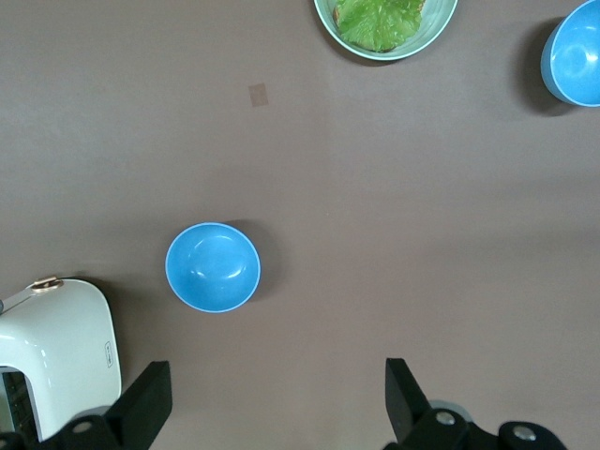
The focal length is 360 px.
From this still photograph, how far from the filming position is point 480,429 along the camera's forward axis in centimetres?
10.4

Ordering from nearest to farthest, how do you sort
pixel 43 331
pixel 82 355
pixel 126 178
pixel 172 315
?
pixel 43 331 → pixel 82 355 → pixel 126 178 → pixel 172 315

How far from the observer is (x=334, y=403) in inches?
24.97

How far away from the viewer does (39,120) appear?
0.519 meters

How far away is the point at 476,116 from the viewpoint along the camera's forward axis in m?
0.535

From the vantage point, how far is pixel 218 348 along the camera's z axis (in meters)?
0.606

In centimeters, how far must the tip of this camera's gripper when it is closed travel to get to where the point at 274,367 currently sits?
48.6

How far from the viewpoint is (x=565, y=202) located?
0.567m

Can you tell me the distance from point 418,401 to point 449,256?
0.507 metres

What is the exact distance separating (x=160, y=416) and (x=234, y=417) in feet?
1.852

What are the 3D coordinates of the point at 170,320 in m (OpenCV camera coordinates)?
(-0.217, 0.149, 0.593)

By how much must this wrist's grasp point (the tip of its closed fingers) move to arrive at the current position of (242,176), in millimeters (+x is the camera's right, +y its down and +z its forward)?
(-80, -141, 381)

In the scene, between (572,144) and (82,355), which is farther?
(572,144)

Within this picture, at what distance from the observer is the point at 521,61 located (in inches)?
20.48

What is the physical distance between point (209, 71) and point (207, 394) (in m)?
0.521

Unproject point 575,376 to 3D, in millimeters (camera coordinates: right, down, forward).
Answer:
(480, 260, 636)

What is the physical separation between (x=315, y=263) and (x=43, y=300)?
1.257 ft

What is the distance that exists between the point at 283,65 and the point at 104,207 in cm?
34.1

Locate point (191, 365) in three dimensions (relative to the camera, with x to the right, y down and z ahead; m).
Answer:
(-0.188, 0.230, 0.612)

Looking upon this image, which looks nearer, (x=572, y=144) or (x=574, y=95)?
(x=574, y=95)

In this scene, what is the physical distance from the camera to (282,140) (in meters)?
0.535

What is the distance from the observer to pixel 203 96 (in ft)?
1.700

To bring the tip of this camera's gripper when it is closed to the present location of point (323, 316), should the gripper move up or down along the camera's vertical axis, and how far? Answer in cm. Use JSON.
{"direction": "down", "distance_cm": 8.1}

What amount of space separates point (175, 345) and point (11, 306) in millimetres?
234

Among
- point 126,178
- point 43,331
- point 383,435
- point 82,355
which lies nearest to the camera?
point 43,331

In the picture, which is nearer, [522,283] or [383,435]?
[522,283]

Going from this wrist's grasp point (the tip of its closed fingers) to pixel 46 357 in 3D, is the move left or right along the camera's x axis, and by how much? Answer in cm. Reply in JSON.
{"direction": "left", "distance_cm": 29.9}
